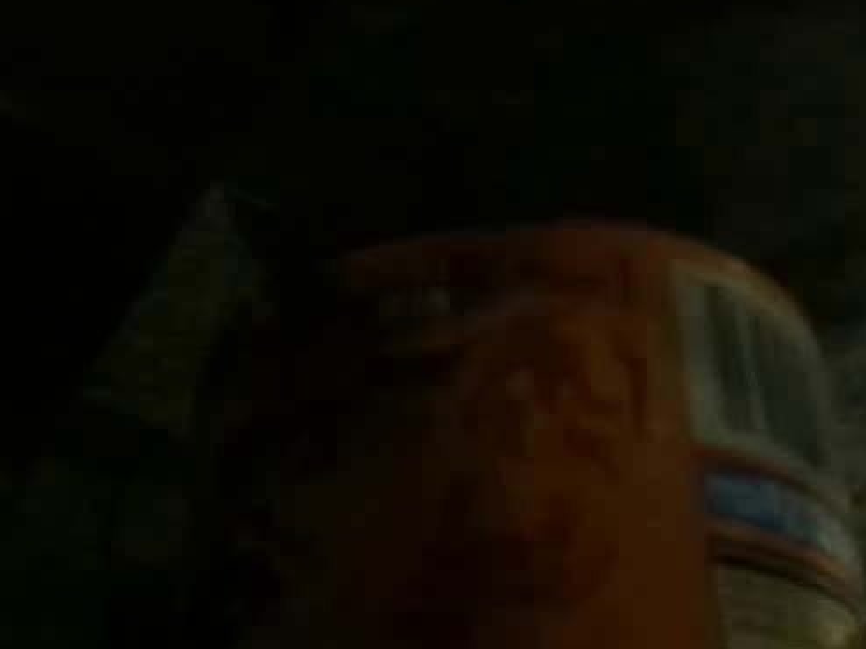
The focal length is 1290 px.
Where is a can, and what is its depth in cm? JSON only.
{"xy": [530, 487], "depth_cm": 12.4}
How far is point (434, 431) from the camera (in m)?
0.129
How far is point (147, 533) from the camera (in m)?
0.272
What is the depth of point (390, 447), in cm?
13.1
